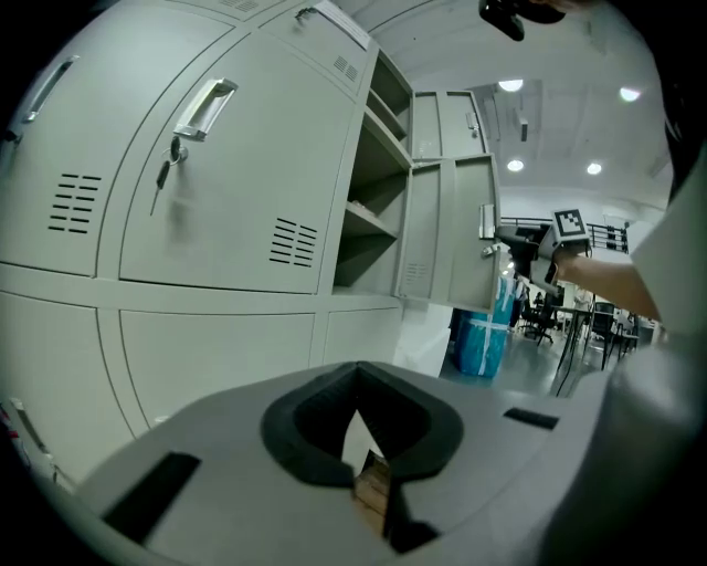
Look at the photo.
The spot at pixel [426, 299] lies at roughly 44.5 centimeters from the camera.
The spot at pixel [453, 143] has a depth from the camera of 42.2 centimeters.
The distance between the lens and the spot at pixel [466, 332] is 129.2 centimeters.
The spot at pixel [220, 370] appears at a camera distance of 16.1 centimeters.
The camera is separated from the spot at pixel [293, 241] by 22.5 centimeters.
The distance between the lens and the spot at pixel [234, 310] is 17.5 centimeters.
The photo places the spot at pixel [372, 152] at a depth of 42.9 centimeters.
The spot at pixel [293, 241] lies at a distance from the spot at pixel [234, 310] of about 11.9 centimeters.
